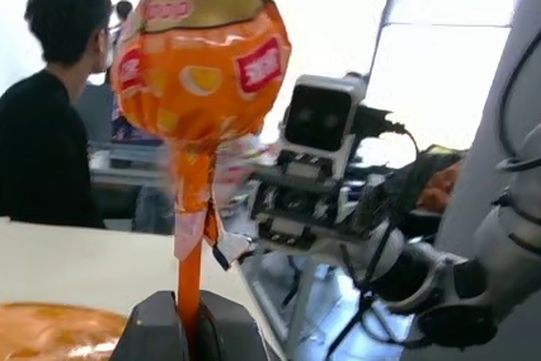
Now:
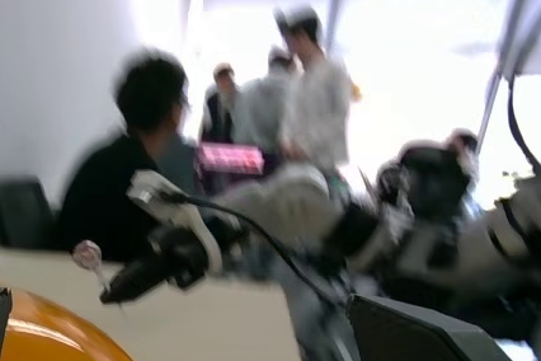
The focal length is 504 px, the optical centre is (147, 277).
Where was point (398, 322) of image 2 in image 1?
on the gripper
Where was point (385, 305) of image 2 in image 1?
on the gripper
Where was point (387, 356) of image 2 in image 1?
on the gripper
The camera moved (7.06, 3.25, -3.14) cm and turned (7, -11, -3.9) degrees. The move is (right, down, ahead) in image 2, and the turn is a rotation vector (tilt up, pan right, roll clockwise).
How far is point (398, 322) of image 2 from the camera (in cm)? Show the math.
Match in image 1: it moves with the camera, so can't triangulate
Depth ≈ 8.4 cm
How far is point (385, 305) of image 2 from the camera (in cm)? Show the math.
Match in image 1: it moves with the camera, so can't triangulate
Depth ≈ 9.1 cm
